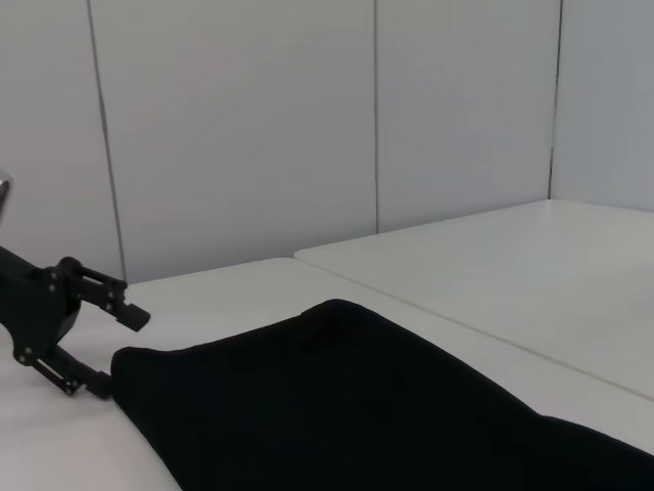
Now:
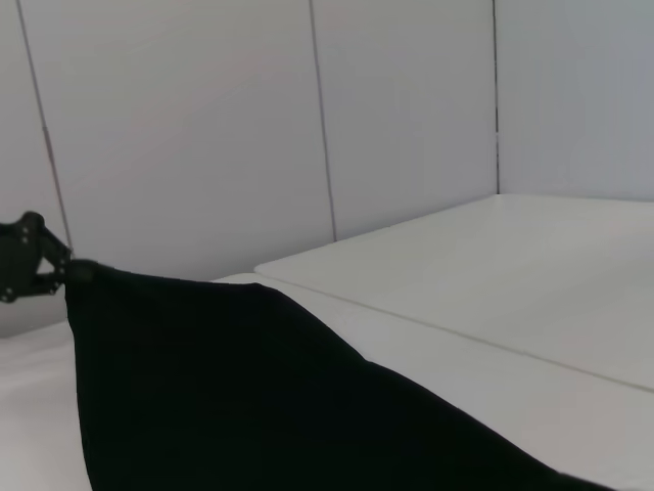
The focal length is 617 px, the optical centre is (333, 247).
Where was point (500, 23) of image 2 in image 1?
[568, 22]
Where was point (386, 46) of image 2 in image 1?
[448, 37]
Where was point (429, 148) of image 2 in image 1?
[482, 146]
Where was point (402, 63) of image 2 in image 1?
[462, 57]
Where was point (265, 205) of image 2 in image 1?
[310, 190]
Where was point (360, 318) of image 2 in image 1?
[400, 314]
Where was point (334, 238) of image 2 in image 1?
[377, 230]
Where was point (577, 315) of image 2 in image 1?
[630, 333]
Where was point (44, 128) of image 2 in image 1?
[100, 95]
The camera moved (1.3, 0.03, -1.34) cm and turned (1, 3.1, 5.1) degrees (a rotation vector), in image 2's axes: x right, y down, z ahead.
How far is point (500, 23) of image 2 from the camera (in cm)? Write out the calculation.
Same point in image 1: (568, 22)
Lens distortion: small
Corrected for the turn = (568, 22) rotated by (-1, -3.1, -5.1) degrees = (509, 20)
Disparity in x = 509 - 500 = 9 px, too small to triangulate
Estimated depth ≈ 111.8 cm
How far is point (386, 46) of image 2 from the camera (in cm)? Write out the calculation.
Same point in image 1: (448, 37)
Lens distortion: small
Corrected for the turn = (448, 37) rotated by (-1, -3.1, -5.1) degrees = (395, 43)
Disparity in x = 395 - 386 = 9 px, too small to triangulate
Estimated depth ≈ 100.4 cm
